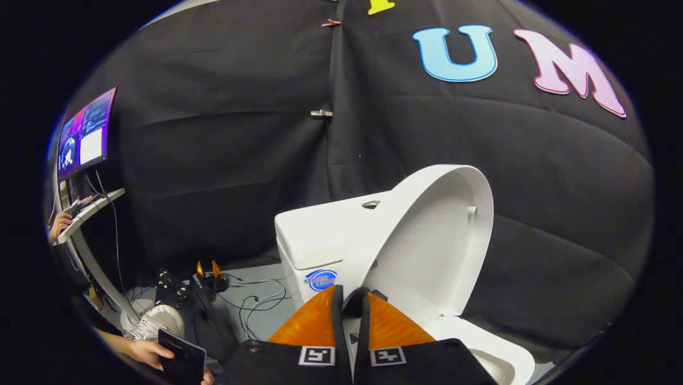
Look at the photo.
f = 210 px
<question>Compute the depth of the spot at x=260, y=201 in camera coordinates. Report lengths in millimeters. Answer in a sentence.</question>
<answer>The spot at x=260, y=201 has a depth from the camera of 950 mm.</answer>
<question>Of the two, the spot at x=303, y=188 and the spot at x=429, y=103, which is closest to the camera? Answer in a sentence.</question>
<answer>In the comparison between the spot at x=303, y=188 and the spot at x=429, y=103, the closer to the camera is the spot at x=429, y=103.</answer>
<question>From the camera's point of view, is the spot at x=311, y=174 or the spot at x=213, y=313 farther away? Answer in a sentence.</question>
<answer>From the camera's viewpoint, the farther of the spot at x=213, y=313 and the spot at x=311, y=174 is the spot at x=311, y=174.</answer>
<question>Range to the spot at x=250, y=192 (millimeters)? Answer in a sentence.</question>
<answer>The depth of the spot at x=250, y=192 is 916 mm.</answer>
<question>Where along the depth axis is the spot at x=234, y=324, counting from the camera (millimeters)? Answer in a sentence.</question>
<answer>Measured from the camera, the spot at x=234, y=324 is 634 mm away.</answer>
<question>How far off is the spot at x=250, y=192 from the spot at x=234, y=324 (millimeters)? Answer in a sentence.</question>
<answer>The 3D distance between the spot at x=234, y=324 and the spot at x=250, y=192 comes to 691 mm.</answer>
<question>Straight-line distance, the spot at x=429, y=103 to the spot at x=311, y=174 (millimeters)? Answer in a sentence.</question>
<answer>The distance of the spot at x=429, y=103 from the spot at x=311, y=174 is about 676 mm.</answer>
